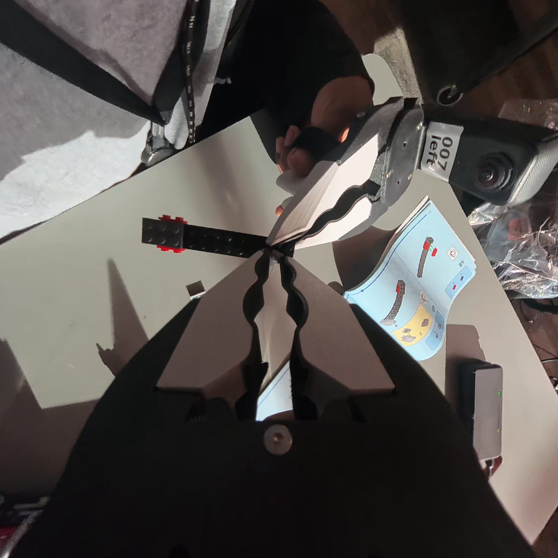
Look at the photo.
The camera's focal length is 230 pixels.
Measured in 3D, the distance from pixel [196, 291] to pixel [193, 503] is 21.2 centimeters.
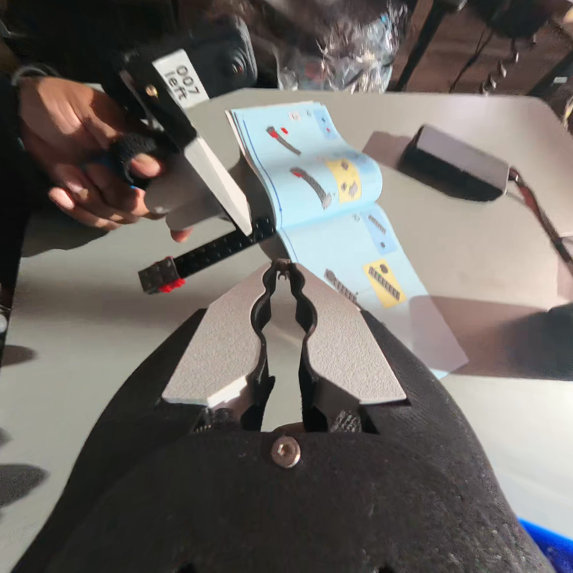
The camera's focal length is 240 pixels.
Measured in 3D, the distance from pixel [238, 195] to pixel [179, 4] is 261.3 centimeters.
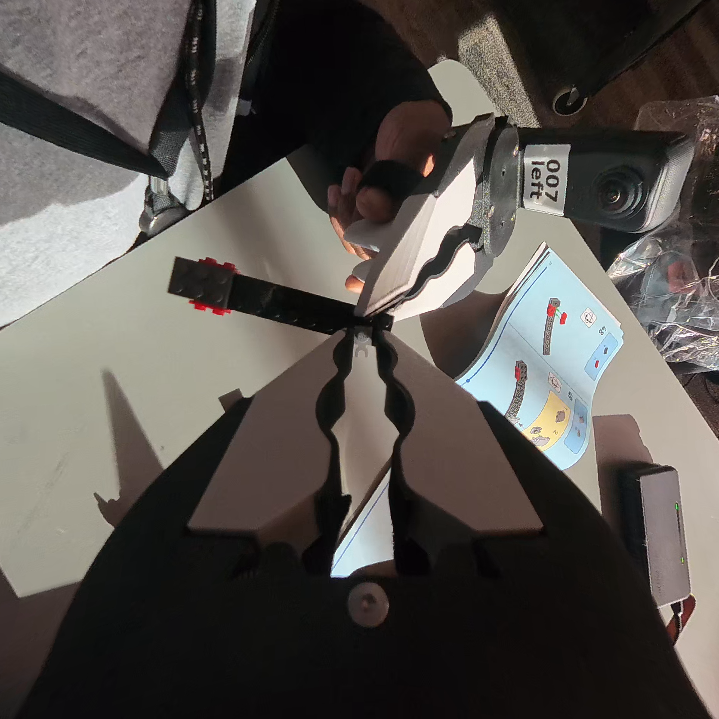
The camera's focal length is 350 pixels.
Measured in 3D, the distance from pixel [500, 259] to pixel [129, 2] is 29.6 centimeters.
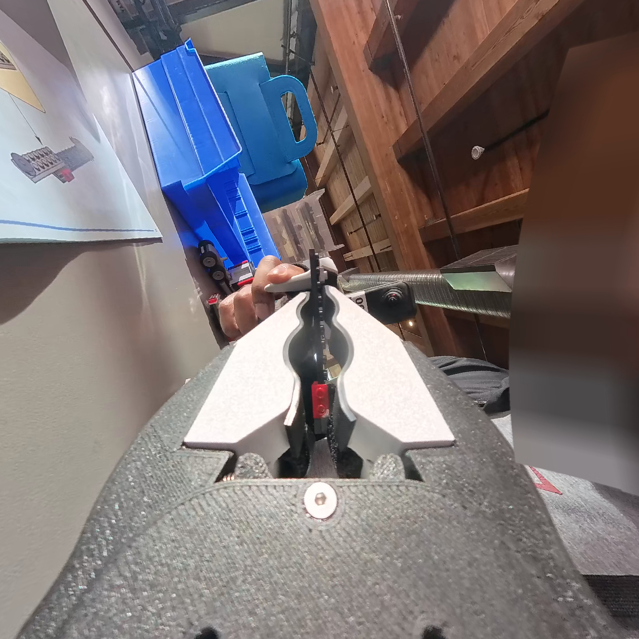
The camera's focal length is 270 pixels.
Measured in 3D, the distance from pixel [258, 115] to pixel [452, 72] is 337.3 centimeters.
